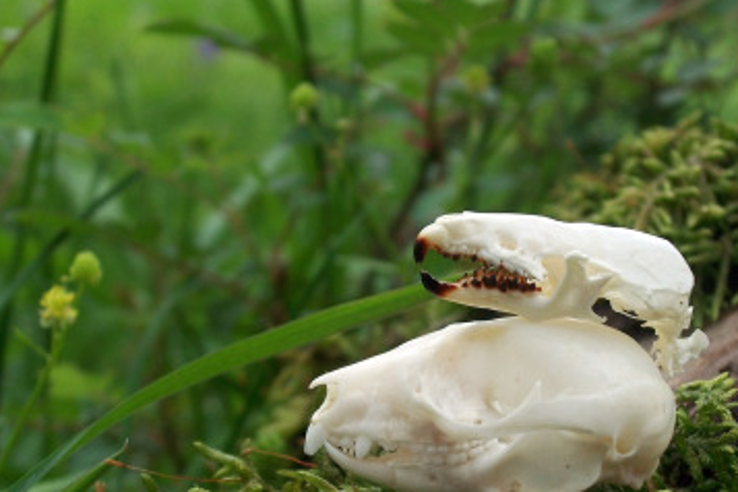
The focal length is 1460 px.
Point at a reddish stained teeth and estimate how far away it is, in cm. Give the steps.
Position in the image: (472, 278)
Edges: (416, 261), (540, 290)
Apparent span = √((540 - 416)² + (290 - 261)²) = 127 px
Real span ≈ 1.0 cm
Distance = focal length × real span / apparent span = 1460 × 1.0 / 127 = 11.5 cm
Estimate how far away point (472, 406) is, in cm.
11.1
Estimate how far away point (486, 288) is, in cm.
11.5
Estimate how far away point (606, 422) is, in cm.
10.7
